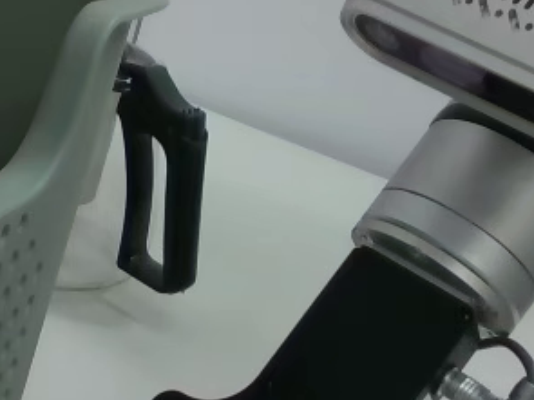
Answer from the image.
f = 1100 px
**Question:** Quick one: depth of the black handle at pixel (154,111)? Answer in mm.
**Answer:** Estimated at 511 millimeters.

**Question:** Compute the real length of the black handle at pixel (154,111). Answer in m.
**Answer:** Maybe 0.11 meters.

